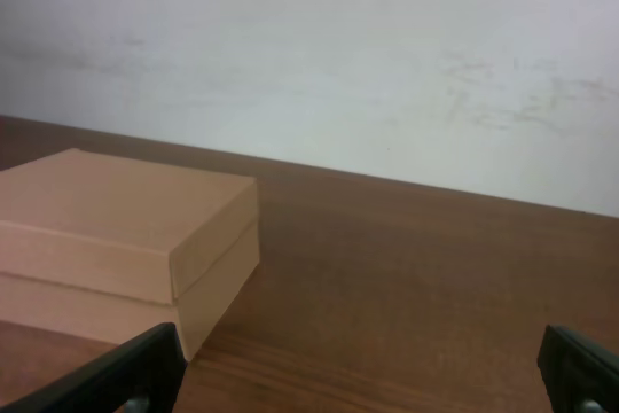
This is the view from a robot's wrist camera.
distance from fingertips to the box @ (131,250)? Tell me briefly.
Approximately 20.6 cm.
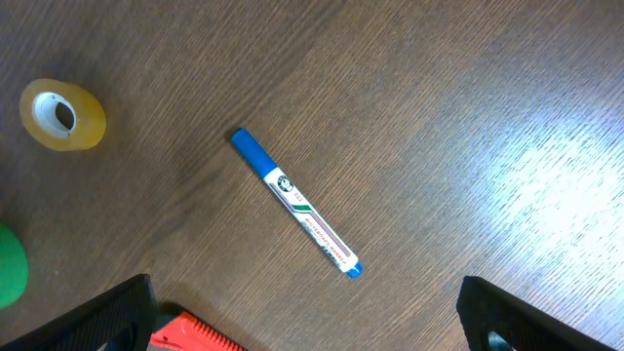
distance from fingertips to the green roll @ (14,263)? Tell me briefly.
Approximately 30.9 cm.
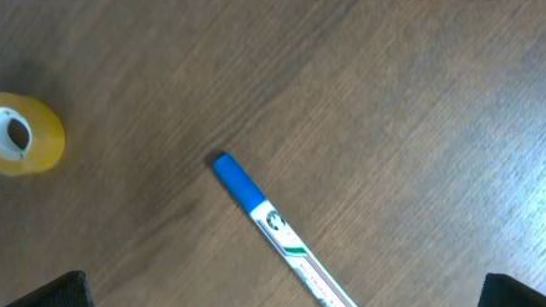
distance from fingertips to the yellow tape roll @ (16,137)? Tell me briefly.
Approximately 26.9 cm.
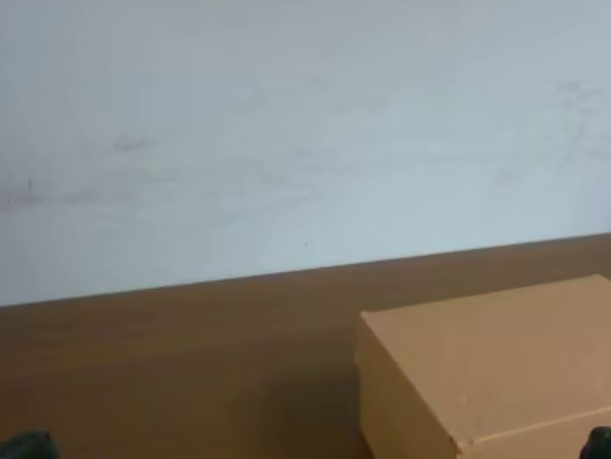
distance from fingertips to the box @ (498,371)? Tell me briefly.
Approximately 22.5 cm.
